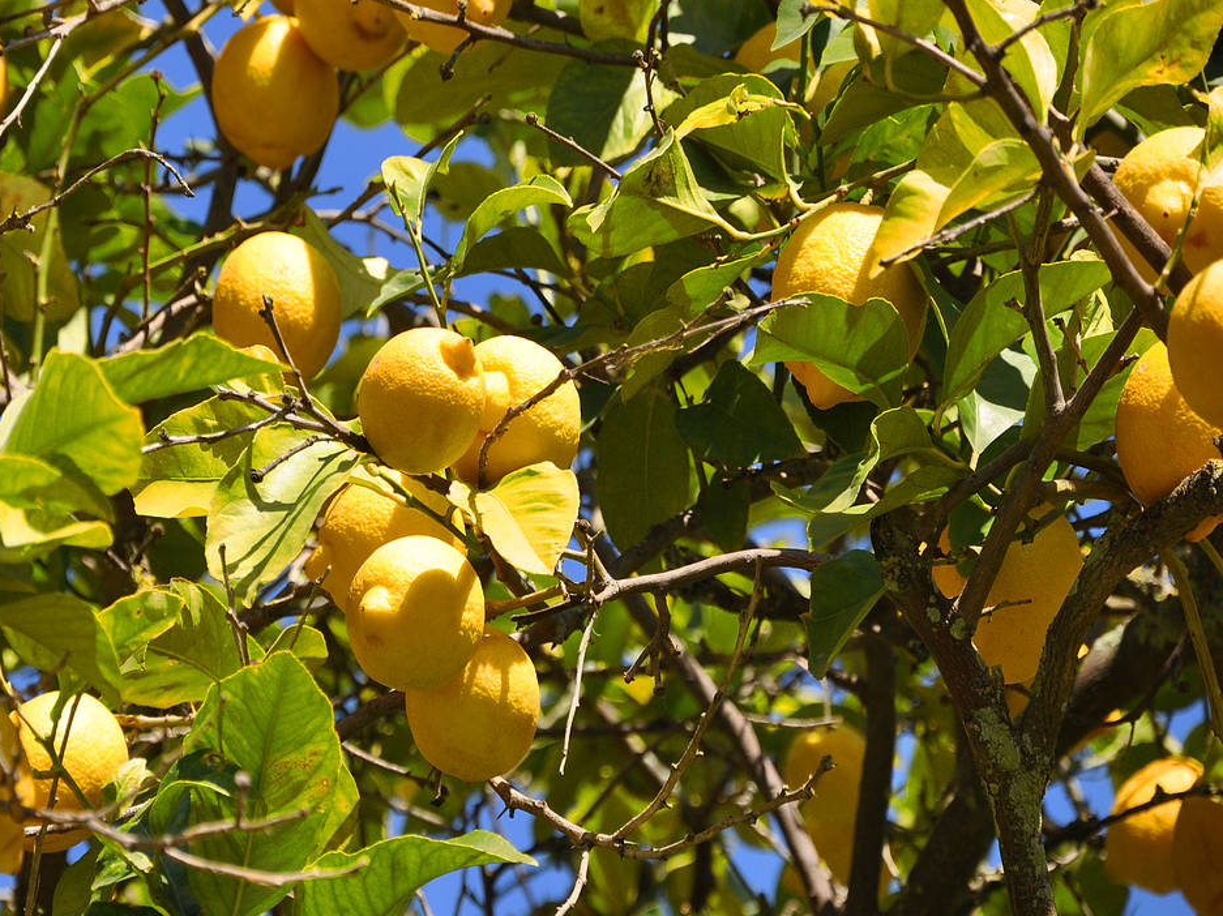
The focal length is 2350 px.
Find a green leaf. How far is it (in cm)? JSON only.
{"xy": [279, 783], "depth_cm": 93.8}
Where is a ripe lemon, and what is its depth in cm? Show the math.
Location: (845, 279)
Edges: (841, 204), (849, 399)
Size in the image = √((849 - 841)² + (399 - 204)²) = 195 px
Physical size ≈ 8.7 cm
Distance = focal length · physical size / size in the image = 2350 · 8.7 / 195 = 104.8 cm
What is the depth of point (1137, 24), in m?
0.91
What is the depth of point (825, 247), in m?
1.03
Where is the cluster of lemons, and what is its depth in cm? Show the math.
Location: (410, 497)
Edges: (299, 238), (500, 774)
Size in the image = √((500 - 299)² + (774 - 238)²) = 572 px
Physical size ≈ 24.0 cm
Distance = focal length · physical size / size in the image = 2350 · 24.0 / 572 = 98.6 cm
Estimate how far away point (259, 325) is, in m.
1.11
